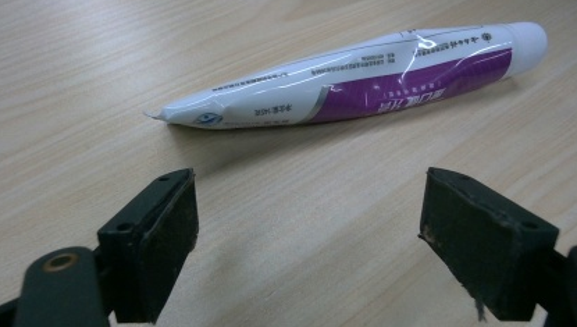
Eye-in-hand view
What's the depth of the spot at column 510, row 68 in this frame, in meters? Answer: 0.156 m
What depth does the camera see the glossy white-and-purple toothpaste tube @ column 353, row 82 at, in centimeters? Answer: 14.2 cm
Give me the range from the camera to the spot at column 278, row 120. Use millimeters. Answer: 139 mm
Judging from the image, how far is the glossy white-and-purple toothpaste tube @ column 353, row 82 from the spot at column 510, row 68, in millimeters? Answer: 87 mm
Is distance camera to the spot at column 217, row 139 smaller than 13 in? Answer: yep
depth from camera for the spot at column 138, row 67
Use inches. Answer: 7.0 in
